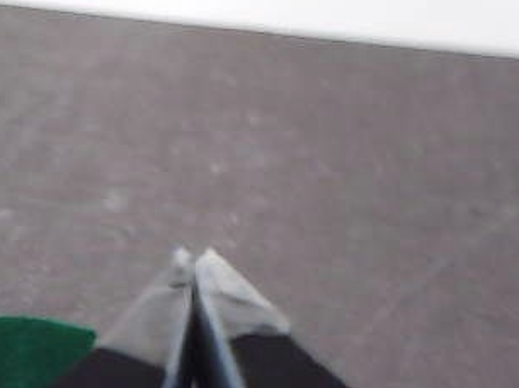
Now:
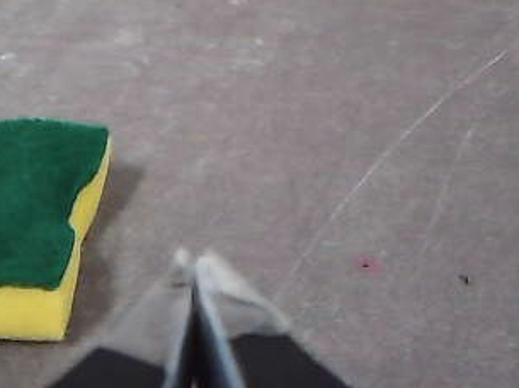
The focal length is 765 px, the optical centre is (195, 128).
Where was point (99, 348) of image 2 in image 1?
on the gripper
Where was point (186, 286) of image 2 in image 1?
on the gripper
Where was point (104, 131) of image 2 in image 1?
[94, 335]
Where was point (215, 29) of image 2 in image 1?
[195, 200]
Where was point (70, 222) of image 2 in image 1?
out of view
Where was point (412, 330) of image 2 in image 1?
out of view
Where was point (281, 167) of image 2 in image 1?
hidden
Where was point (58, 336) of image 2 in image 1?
out of view
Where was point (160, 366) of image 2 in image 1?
on the gripper
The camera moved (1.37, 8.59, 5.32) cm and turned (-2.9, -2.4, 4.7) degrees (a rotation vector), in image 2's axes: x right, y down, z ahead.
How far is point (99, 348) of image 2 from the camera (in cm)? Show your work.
In image 1: it moves with the camera, so can't triangulate
Depth: about 9.6 cm
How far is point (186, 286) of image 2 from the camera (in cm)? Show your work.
In image 1: it moves with the camera, so can't triangulate
Depth: about 11.6 cm
